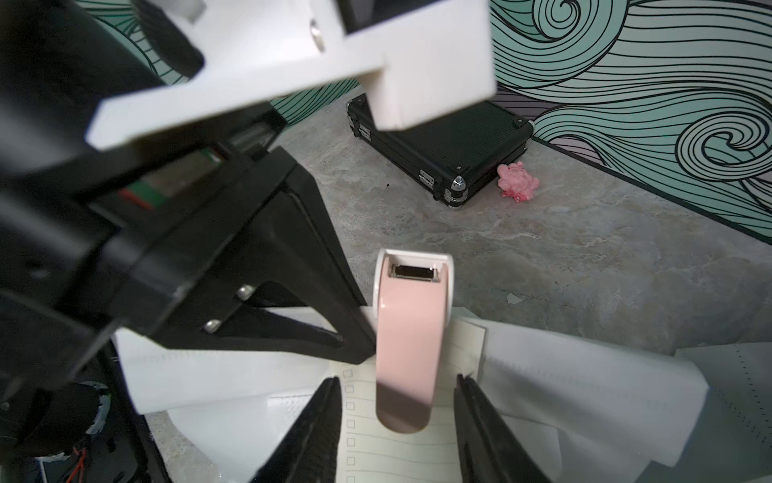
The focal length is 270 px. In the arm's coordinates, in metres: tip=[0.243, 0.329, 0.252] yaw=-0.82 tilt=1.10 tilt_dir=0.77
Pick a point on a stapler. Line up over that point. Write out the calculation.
Stapler: at (407, 347)
Where the gripper would land: (396, 402)
Offset right in the image: about 0.004 m
Offset up in the image: about 0.015 m
Image right, in the arm's axes = (cos(yaw), sin(yaw)) = (cos(-0.82), sin(-0.82)) = (0.682, -0.731)
Image up, in the arm's axes = (-sin(yaw), cos(yaw)) = (0.731, 0.682)
Move = offset right * image right + offset up * image up = 0.004 * (0.682, -0.731) + 0.015 * (0.731, 0.682) = (0.014, 0.007) m
New position = tip + move = (0.243, 0.329) + (0.014, 0.007) = (0.257, 0.336) m
Length of the move = sqrt(0.014^2 + 0.007^2) = 0.016 m
Lined up already (within 0.02 m)? 0.016 < 0.02, so yes
